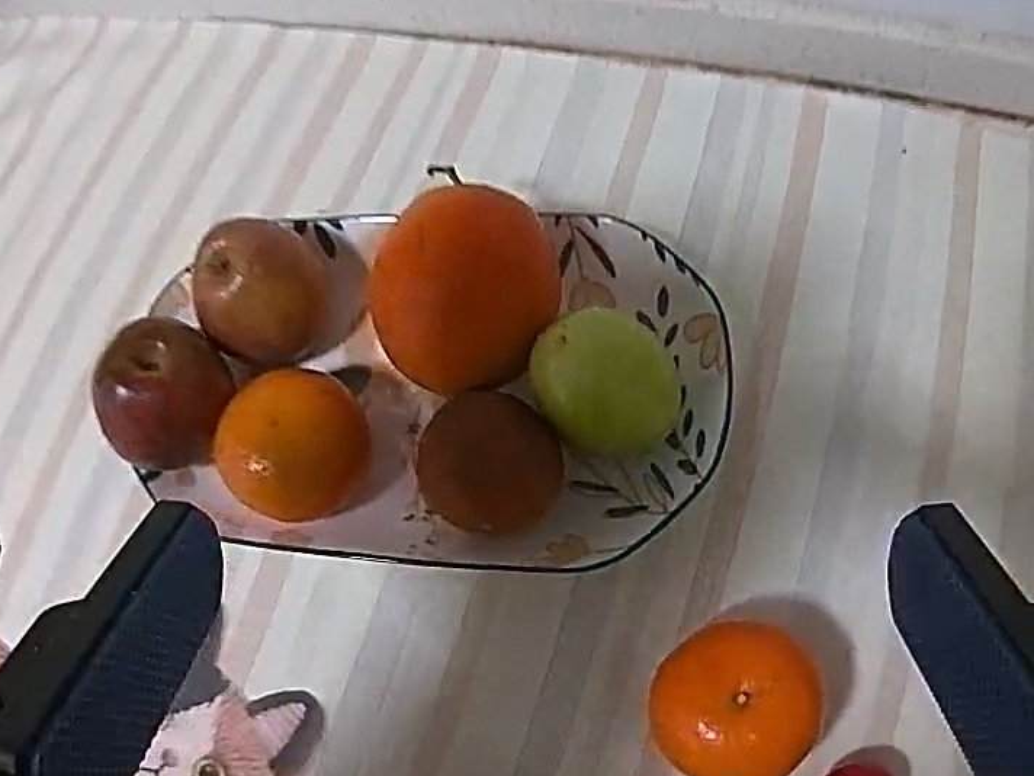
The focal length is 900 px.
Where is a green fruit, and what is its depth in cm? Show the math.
Location: (601, 369)
Endpoints: (575, 313), (635, 453)
Size in pixels = sqrt((635 - 575)^2 + (453 - 313)^2) = 152 px
Actual size ≈ 5.7 cm
Distance = focal length * actual size / size in pixels = 900 * 5.7 / 152 = 33.8 cm
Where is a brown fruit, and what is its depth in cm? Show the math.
Location: (488, 461)
Endpoints: (431, 422), (547, 509)
Size in pixels = sqrt((547 - 431)^2 + (509 - 422)^2) = 145 px
Actual size ≈ 5.4 cm
Distance = focal length * actual size / size in pixels = 900 * 5.4 / 145 = 33.5 cm
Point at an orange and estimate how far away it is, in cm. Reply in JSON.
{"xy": [739, 690], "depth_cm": 27.5}
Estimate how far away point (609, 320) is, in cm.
33.2
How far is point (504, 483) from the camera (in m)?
0.321
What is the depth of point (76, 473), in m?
0.406
